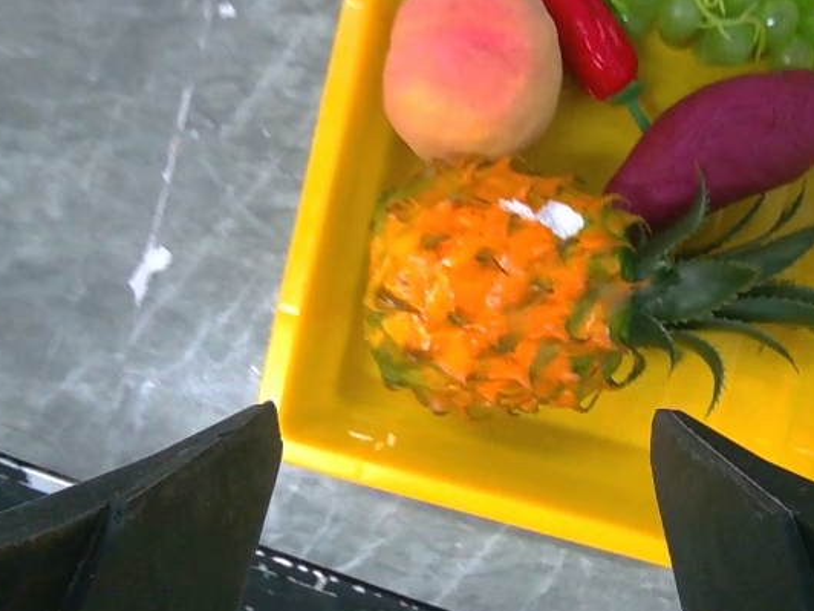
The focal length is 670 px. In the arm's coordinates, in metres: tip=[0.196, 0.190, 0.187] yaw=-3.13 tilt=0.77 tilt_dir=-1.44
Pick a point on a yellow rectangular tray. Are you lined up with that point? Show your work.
Yellow rectangular tray: at (548, 470)
Going straight down, the gripper lands at: (501, 366)
Offset right in the image ≈ 0.014 m
Offset up in the image ≈ -0.060 m
Image right, in the arm's axes = (cos(yaw), sin(yaw)) = (cos(-3.13), sin(-3.13)) = (-1.000, -0.012)
Image up, in the arm's axes = (-sin(yaw), cos(yaw)) = (0.012, -1.000)
Move = offset right * image right + offset up * image up = 0.014 * (-1.000, -0.012) + (-0.060) * (0.012, -1.000) = (-0.015, 0.060) m
Goal = tip + move = (0.196, 0.190) + (-0.015, 0.060) = (0.181, 0.250) m
Length of the move = sqrt((-0.015)^2 + 0.060^2) = 0.062 m
Lined up (within 0.02 m)? 0.062 >= 0.02, so no
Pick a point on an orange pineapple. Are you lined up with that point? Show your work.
Orange pineapple: at (520, 305)
Going straight down, the gripper lands at: (501, 366)
Offset right in the image ≈ 0.007 m
Offset up in the image ≈ 0.021 m
Image right, in the arm's axes = (cos(yaw), sin(yaw)) = (cos(-3.13), sin(-3.13)) = (-1.000, -0.012)
Image up, in the arm's axes = (-sin(yaw), cos(yaw)) = (0.012, -1.000)
Move = offset right * image right + offset up * image up = 0.007 * (-1.000, -0.012) + 0.021 * (0.012, -1.000) = (-0.007, -0.021) m
Goal = tip + move = (0.196, 0.190) + (-0.007, -0.021) = (0.189, 0.169) m
Length of the move = sqrt((-0.007)^2 + (-0.021)^2) = 0.022 m
Lined up (within 0.02 m)? 0.022 >= 0.02, so no
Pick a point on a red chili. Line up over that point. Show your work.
Red chili: at (599, 49)
Going straight down, the gripper lands at: (501, 366)
Offset right in the image ≈ 0.034 m
Offset up in the image ≈ 0.125 m
Image right, in the arm's axes = (cos(yaw), sin(yaw)) = (cos(-3.13), sin(-3.13)) = (-1.000, -0.012)
Image up, in the arm's axes = (-sin(yaw), cos(yaw)) = (0.012, -1.000)
Move = offset right * image right + offset up * image up = 0.034 * (-1.000, -0.012) + 0.125 * (0.012, -1.000) = (-0.033, -0.125) m
Goal = tip + move = (0.196, 0.190) + (-0.033, -0.125) = (0.163, 0.065) m
Length of the move = sqrt((-0.033)^2 + (-0.125)^2) = 0.129 m
Lined up before the move (within 0.02 m)? 0.129 >= 0.02, so no
